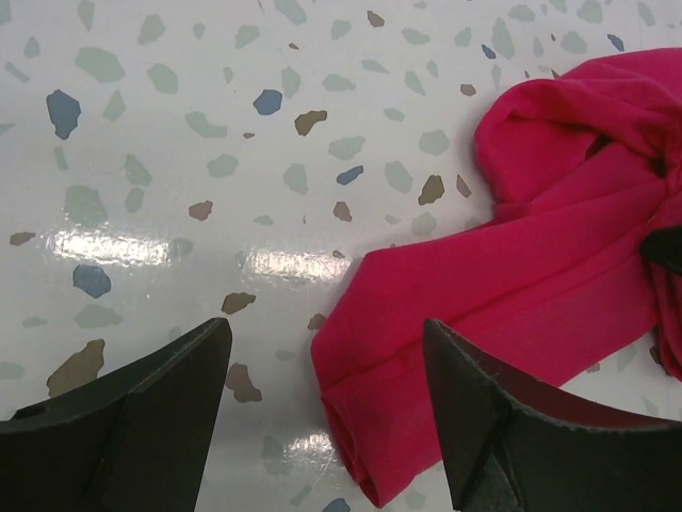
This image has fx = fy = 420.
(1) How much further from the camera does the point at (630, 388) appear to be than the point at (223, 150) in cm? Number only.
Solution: 4.7
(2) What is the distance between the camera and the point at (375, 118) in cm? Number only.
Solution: 21.9
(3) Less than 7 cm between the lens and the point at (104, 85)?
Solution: No
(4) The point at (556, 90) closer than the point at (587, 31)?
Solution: Yes
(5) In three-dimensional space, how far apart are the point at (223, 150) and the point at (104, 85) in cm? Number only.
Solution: 5.7
